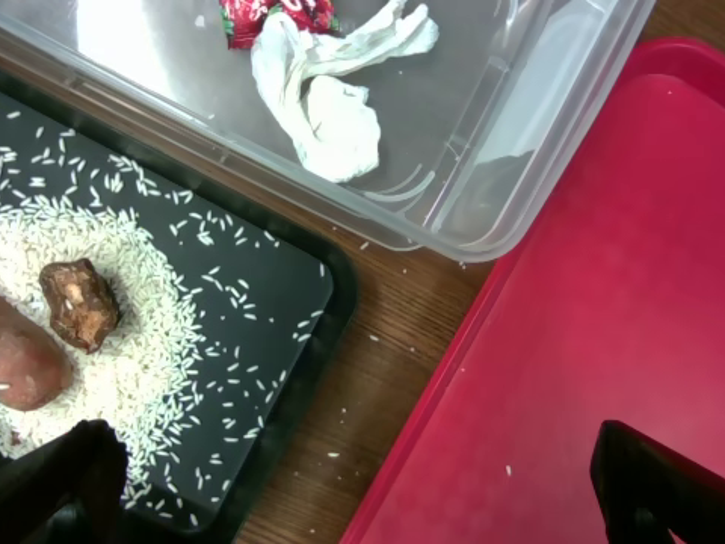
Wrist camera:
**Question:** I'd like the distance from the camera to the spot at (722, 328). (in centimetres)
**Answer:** 28.5 centimetres.

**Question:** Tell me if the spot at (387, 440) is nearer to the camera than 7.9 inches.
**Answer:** Nope.

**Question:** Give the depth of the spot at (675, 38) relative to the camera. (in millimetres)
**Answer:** 259 millimetres.

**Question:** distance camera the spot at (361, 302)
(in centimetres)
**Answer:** 26.4 centimetres.

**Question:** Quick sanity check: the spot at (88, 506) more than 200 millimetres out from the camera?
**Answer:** Nope.

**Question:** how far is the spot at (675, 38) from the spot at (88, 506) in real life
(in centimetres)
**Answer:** 32.2 centimetres.

